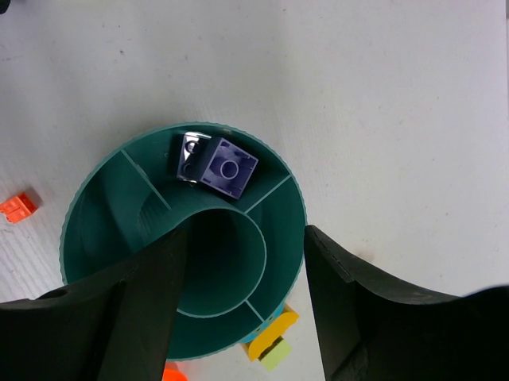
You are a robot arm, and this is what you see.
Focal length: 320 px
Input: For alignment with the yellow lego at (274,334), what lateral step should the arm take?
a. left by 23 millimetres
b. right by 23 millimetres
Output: b
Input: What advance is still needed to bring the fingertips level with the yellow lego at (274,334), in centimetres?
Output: 0.8 centimetres
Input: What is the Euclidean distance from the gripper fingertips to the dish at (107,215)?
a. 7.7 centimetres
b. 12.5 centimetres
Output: b
